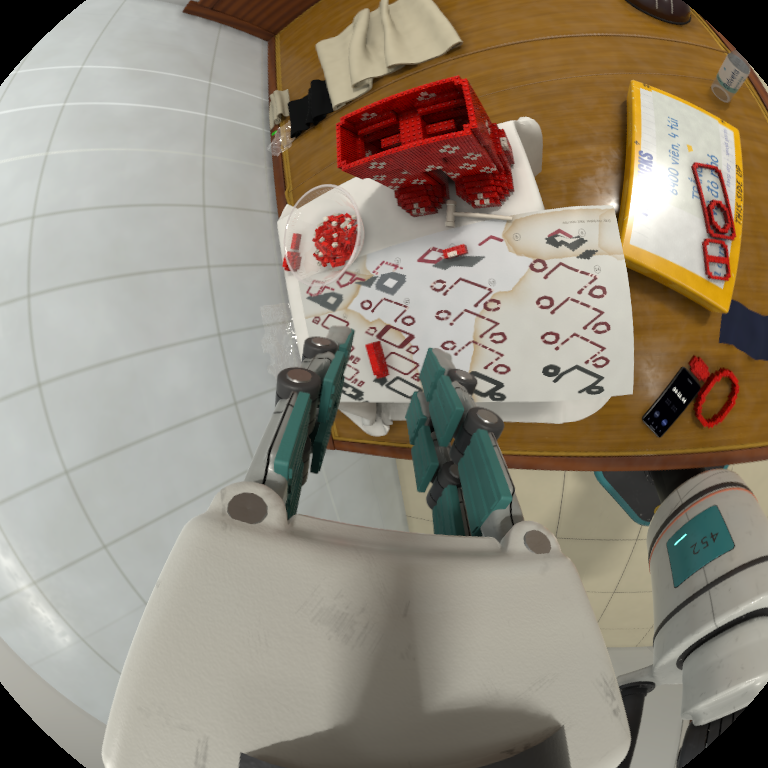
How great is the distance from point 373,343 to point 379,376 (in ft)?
0.171

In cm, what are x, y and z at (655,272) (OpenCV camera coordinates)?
(47.1, -19.3, 32.6)

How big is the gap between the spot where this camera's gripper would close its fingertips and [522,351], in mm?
247

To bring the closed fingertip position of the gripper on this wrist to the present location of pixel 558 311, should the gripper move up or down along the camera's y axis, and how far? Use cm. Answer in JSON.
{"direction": "up", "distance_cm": 8.8}

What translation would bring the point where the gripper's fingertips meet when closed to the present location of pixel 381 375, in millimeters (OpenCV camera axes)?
(-2, -17, 287)

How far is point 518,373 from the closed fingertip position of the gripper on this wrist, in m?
0.250

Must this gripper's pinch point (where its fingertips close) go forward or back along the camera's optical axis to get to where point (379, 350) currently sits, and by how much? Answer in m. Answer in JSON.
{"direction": "forward", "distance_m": 0.280}

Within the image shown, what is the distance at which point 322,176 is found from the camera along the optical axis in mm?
718

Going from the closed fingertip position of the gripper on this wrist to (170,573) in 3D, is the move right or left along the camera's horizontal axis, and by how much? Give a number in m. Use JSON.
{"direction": "left", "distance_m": 0.031}

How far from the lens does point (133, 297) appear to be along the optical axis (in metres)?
0.499

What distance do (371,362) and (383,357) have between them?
21mm

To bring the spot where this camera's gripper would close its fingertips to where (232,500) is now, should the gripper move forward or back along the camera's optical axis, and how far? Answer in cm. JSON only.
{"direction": "back", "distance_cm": 10.2}

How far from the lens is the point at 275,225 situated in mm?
851

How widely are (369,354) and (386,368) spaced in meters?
0.034

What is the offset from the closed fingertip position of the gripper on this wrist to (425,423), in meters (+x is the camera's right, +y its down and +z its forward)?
(0.023, 0.016, 0.001)

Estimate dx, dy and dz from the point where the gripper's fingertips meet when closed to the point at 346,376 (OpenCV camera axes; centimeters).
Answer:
(-6.2, -1.7, 34.1)

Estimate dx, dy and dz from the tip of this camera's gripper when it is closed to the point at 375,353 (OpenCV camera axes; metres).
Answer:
(-0.011, -0.049, 0.271)

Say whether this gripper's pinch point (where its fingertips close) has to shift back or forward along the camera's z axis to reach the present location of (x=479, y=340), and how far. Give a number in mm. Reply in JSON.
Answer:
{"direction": "forward", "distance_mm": 203}

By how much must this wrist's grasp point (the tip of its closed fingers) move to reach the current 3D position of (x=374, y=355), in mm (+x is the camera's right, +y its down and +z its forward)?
(-12, -46, 271)

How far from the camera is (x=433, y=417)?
12.5cm
